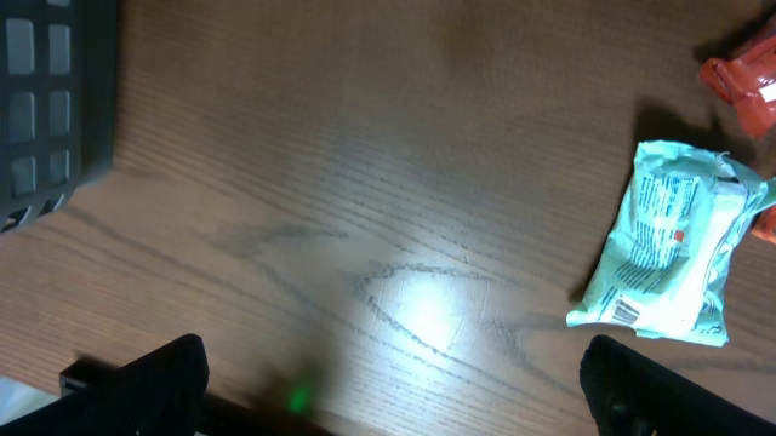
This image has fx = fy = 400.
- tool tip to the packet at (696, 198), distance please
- 18.7 cm
